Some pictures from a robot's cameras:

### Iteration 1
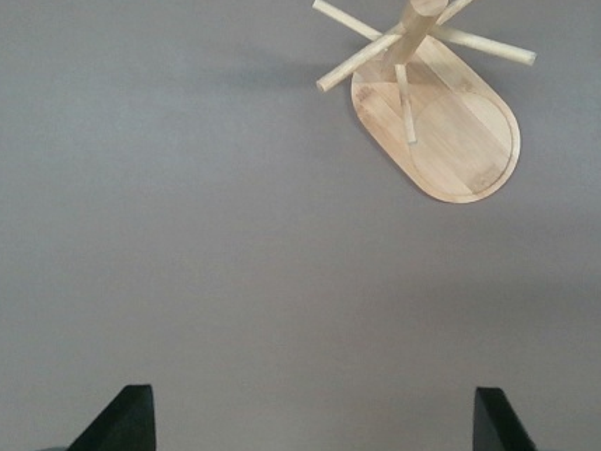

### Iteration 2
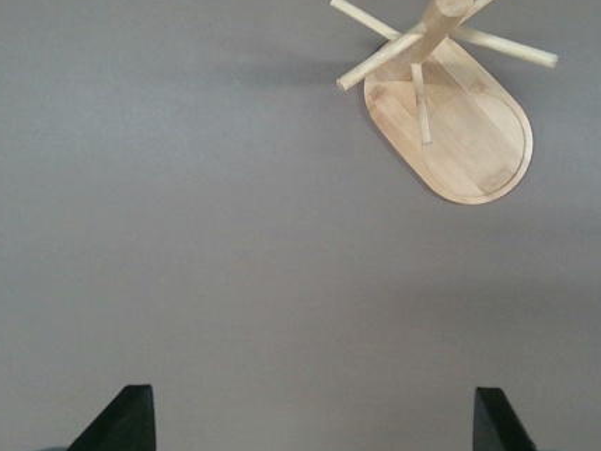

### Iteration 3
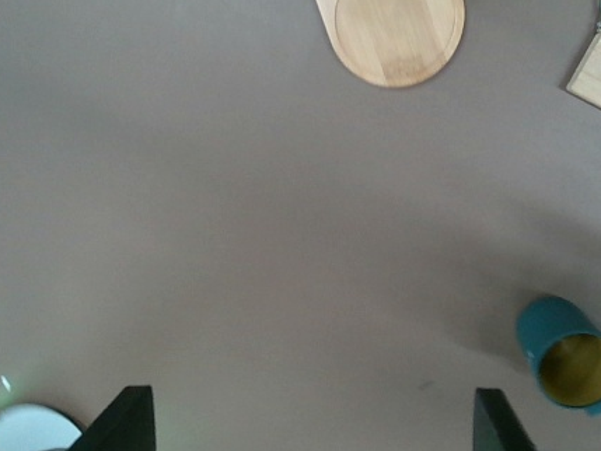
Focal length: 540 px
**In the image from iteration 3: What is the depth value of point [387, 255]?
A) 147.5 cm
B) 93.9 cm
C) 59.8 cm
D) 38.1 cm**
C) 59.8 cm


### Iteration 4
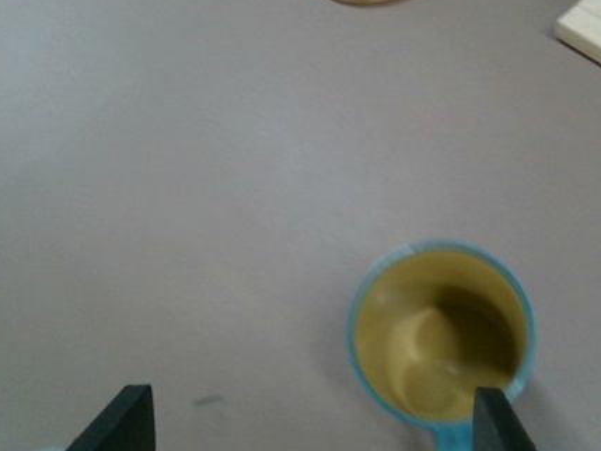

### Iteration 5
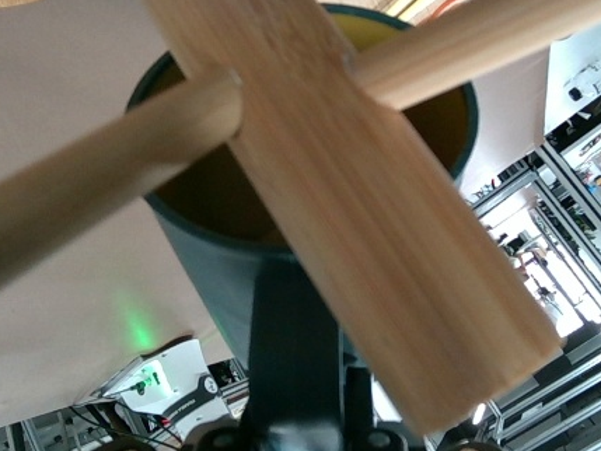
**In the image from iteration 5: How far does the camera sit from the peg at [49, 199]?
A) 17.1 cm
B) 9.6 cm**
B) 9.6 cm

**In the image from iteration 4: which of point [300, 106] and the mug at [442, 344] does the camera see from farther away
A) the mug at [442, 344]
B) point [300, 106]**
B) point [300, 106]

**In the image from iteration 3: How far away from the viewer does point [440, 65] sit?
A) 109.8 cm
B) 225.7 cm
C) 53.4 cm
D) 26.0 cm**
C) 53.4 cm

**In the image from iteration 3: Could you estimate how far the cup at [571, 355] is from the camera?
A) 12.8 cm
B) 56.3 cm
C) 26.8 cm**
B) 56.3 cm

